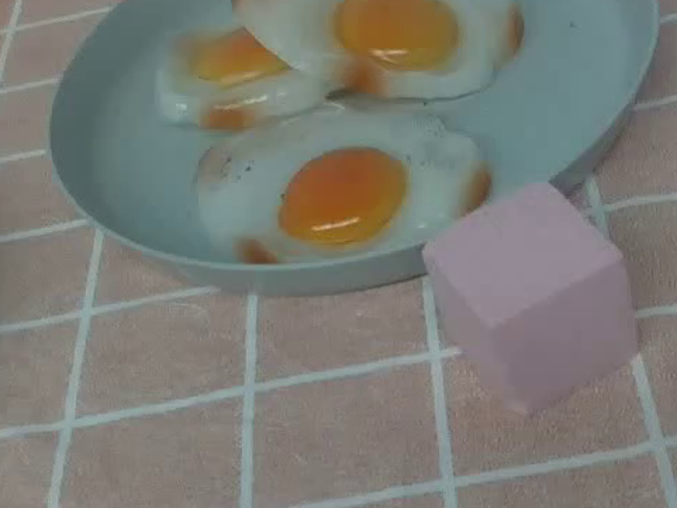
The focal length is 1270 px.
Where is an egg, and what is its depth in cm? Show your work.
Pixel: (339, 182)
Opposite edges: (196, 207), (481, 153)
Span in pixels = √((481 − 196)² + (207 − 153)²) = 290 px
Actual span ≈ 8.4 cm
Depth = focal length × actual span / span in pixels = 1270 × 8.4 / 290 = 36.8 cm
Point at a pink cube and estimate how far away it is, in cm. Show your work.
Pixel: (527, 270)
Opposite edges: (485, 205), (584, 385)
Span in pixels = √((584 − 485)² + (385 − 205)²) = 205 px
Actual span ≈ 4.8 cm
Depth = focal length × actual span / span in pixels = 1270 × 4.8 / 205 = 29.7 cm
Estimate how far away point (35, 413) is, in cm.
33.3
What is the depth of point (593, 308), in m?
0.283
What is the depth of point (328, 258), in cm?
34.3
